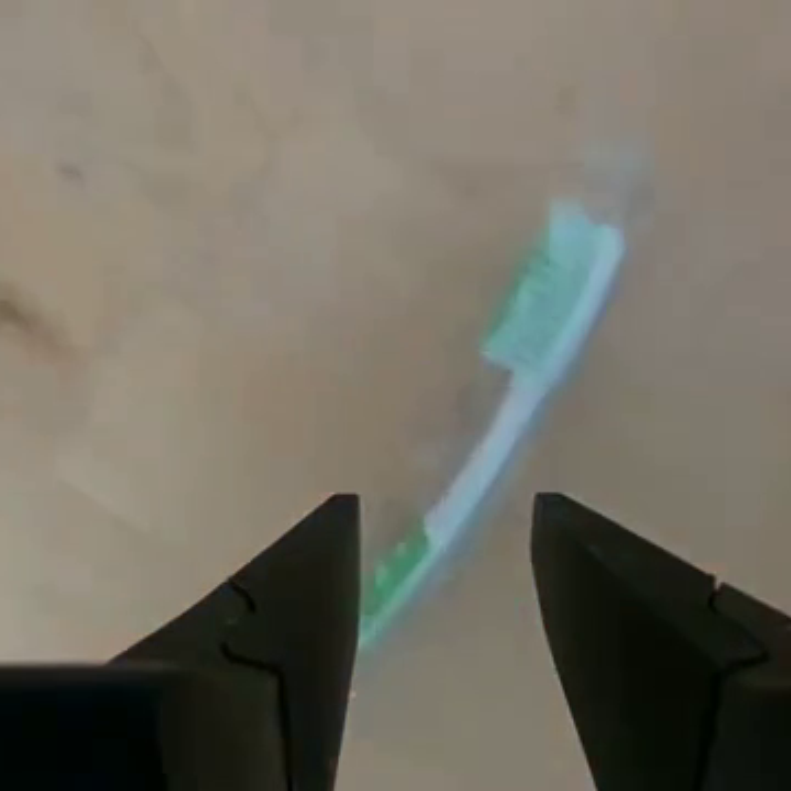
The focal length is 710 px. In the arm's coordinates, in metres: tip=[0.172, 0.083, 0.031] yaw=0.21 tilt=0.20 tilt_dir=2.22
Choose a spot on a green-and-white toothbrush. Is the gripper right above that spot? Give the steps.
Green-and-white toothbrush: at (524, 396)
Spot straight below the gripper: (443, 447)
Gap right in the image ≈ 0.016 m
Gap up in the image ≈ 0.012 m
Image right, in the arm's axes = (cos(yaw), sin(yaw)) = (cos(0.21), sin(0.21)) = (0.978, 0.208)
Image up, in the arm's axes = (-sin(yaw), cos(yaw)) = (-0.208, 0.978)
Move = gap right * image right + gap up * image up = 0.016 * (0.978, 0.208) + 0.012 * (-0.208, 0.978) = (0.013, 0.015) m
New position = tip + move = (0.172, 0.083) + (0.013, 0.015) = (0.185, 0.098) m
Distance to move = sqrt(0.013^2 + 0.015^2) = 0.01985 m
Lined up (within 0.02 m)? 0.01985 < 0.02, so yes
